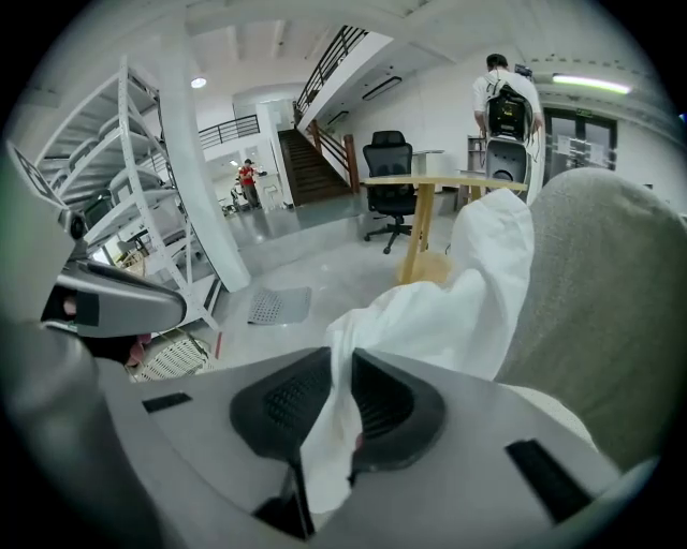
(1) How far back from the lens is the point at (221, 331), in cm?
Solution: 94.2 cm
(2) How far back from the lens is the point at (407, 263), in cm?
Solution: 62.5 cm
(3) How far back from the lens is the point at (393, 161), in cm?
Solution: 143.9 cm
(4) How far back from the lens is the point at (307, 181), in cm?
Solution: 352.7 cm
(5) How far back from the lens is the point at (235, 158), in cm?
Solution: 483.5 cm
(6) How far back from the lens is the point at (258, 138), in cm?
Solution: 470.4 cm
